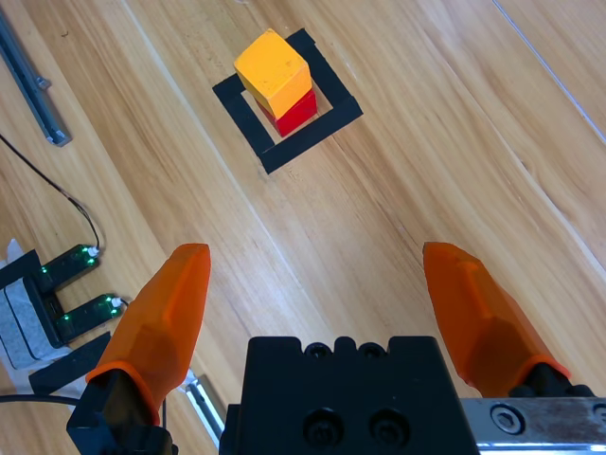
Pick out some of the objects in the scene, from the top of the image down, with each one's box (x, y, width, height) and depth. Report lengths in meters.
black metal rail: [0, 10, 71, 137], 0.353 m
black square frame: [213, 28, 150, 145], 0.336 m
yellow block: [235, 29, 77, 89], 0.263 m
red block: [257, 89, 60, 48], 0.315 m
black electronic device: [0, 245, 121, 124], 0.325 m

